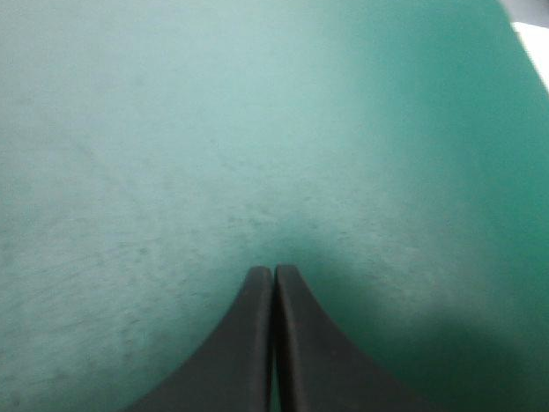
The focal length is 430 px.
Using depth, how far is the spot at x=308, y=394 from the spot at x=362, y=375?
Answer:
About 1 cm.
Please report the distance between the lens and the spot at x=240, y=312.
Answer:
About 9 cm.
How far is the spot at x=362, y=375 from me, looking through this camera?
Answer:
About 7 cm.
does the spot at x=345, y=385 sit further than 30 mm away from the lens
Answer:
Yes.
